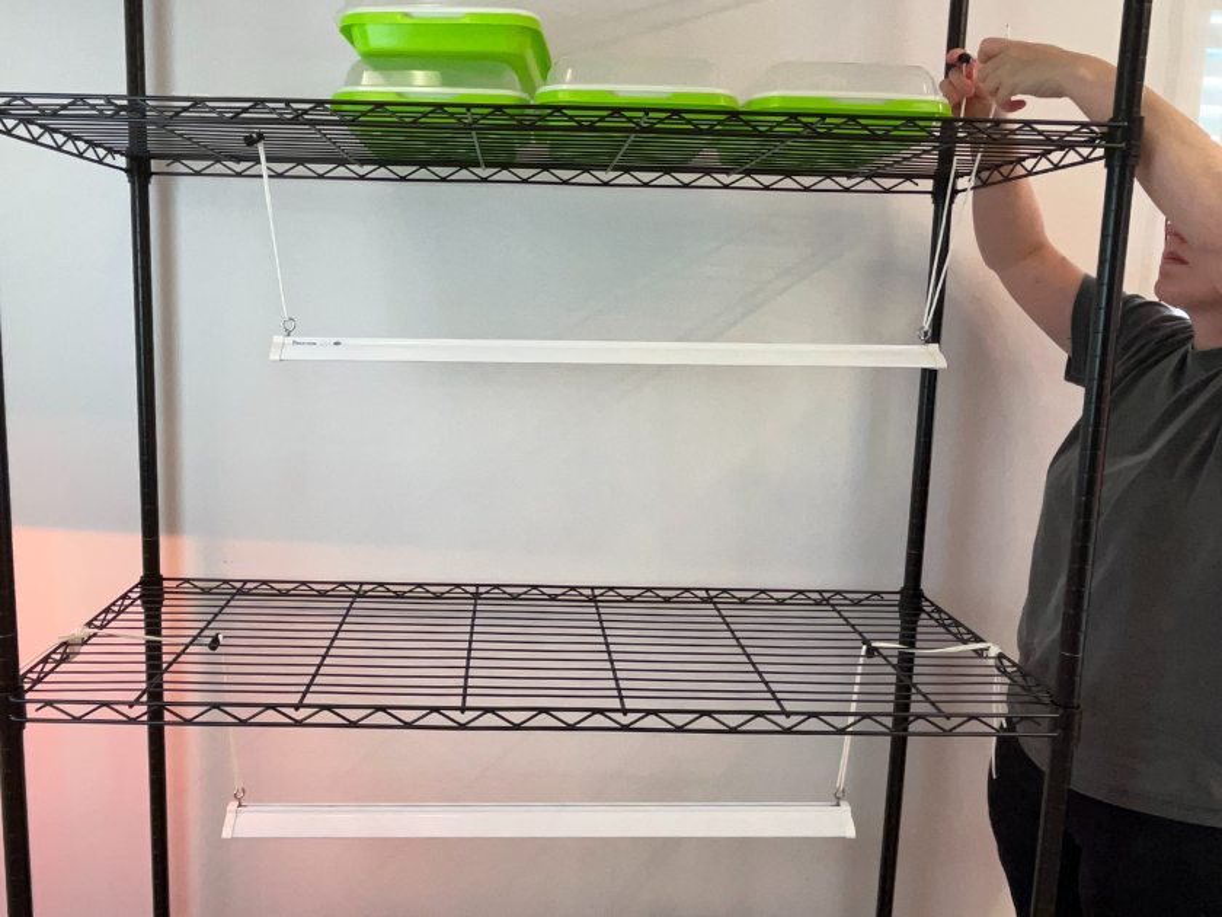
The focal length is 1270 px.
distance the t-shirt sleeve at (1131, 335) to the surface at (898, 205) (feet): 1.1
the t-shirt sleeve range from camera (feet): 4.5
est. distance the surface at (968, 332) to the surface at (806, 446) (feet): 0.8
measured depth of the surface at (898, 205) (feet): 5.1
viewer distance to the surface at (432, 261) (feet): 5.1
